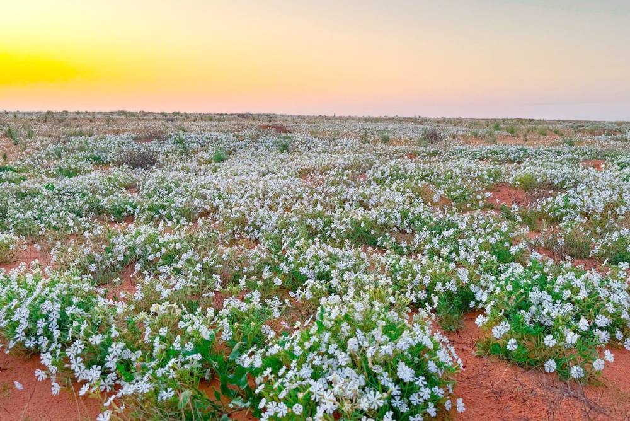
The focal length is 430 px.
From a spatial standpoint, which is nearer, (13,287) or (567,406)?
(567,406)

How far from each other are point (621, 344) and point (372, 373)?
2724 millimetres

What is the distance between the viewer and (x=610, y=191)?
29.9 feet

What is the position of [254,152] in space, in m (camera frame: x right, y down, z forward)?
(-2.53, -2.42, 18.08)

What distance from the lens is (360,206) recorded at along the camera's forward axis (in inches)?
366

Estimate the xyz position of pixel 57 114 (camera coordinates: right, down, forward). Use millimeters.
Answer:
(-29052, -10846, 48562)

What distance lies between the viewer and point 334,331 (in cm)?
340

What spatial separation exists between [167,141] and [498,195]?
15259 mm

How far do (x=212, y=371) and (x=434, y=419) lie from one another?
5.88ft

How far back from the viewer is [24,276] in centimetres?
503

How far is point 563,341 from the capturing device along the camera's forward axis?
3.65 meters

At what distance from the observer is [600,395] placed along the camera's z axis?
333 cm

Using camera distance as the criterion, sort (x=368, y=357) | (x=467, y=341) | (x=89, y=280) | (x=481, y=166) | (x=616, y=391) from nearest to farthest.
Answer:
1. (x=368, y=357)
2. (x=616, y=391)
3. (x=467, y=341)
4. (x=89, y=280)
5. (x=481, y=166)

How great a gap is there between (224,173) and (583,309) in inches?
419

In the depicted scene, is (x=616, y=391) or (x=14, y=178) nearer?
(x=616, y=391)

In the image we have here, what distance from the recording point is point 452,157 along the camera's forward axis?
1603 centimetres

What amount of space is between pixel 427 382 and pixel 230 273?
3210 mm

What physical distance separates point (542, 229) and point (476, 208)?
63.0 inches

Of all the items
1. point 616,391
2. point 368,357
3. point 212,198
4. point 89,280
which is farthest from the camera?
point 212,198

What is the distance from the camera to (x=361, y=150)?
17969 mm

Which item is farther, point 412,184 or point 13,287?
point 412,184

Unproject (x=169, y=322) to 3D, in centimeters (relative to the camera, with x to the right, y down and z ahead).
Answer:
(-133, 103, 395)

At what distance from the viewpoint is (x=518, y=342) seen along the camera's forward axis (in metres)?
3.85
